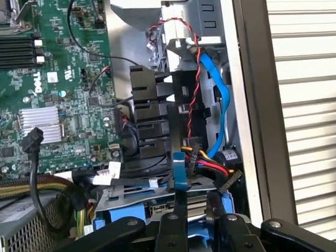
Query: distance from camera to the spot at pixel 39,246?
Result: About 0.225 meters.
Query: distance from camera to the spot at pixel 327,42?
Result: About 0.420 meters.
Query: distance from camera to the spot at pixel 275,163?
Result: About 0.204 meters.
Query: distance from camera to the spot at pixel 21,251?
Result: About 0.194 meters.
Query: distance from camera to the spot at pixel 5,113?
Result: About 0.312 meters.
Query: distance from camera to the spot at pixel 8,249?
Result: About 0.174 meters.
